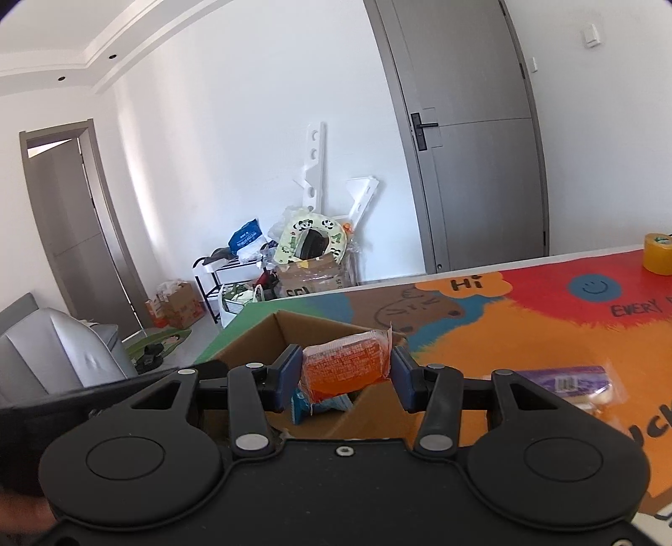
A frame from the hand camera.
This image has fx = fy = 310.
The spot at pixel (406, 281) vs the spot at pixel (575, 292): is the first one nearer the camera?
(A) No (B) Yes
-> A
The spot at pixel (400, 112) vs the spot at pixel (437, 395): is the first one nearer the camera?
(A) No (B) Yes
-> A
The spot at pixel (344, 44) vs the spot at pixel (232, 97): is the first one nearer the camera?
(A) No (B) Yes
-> B
